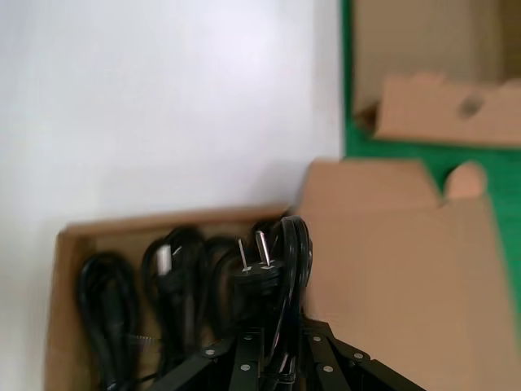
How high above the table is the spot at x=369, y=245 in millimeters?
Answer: 34 mm
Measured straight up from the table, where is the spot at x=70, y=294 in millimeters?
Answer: 34 mm
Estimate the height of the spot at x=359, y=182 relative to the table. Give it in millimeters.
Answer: 31 mm
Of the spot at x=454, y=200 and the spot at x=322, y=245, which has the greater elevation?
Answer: the spot at x=322, y=245
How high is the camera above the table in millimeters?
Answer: 310 mm
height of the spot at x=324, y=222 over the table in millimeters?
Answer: 48 mm
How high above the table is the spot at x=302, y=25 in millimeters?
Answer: 0 mm
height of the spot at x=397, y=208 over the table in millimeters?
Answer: 20 mm
